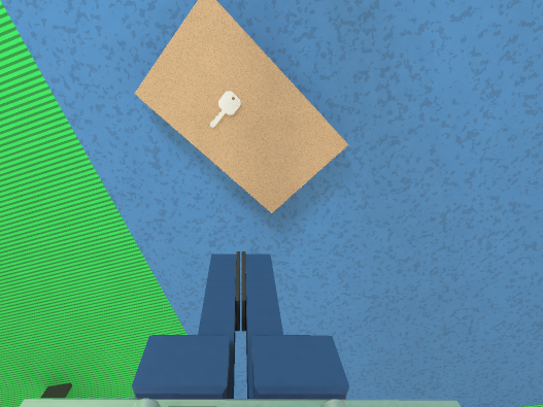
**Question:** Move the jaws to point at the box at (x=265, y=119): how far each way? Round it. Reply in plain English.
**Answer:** Needs 0.03 m to the right and 0.02 m up to point at the box.

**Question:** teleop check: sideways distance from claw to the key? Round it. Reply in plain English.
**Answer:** 0.02 m to the left, more or less.

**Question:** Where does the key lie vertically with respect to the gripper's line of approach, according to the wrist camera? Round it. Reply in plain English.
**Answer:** Go 0.04 m up.

